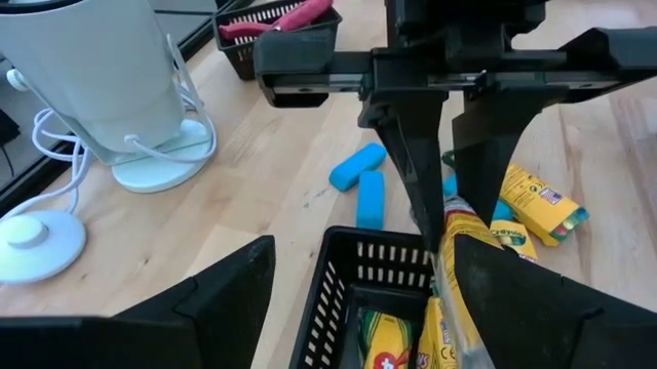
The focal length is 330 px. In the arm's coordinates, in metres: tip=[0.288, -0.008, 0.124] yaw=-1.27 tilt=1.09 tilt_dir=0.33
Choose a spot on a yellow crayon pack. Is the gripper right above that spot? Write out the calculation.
Yellow crayon pack: pixel (509, 231)
Going straight down, the gripper lands at: (361, 344)
Error right in the image ≈ 0.113 m
Error up in the image ≈ 0.080 m
Image right, in the arm's axes = (cos(yaw), sin(yaw)) = (cos(-1.27), sin(-1.27)) = (0.296, -0.955)
Image up, in the arm's axes = (-sin(yaw), cos(yaw)) = (0.955, 0.296)
Move = error right · image right + error up · image up = 0.113 · (0.296, -0.955) + 0.080 · (0.955, 0.296) = (0.110, -0.084) m
Target = tip + move = (0.288, -0.008) + (0.110, -0.084) = (0.398, -0.092) m
Distance to move = √(0.110² + (-0.084)²) = 0.138 m
Lined up (within 0.02 m)? 0.138 ≥ 0.02, so no
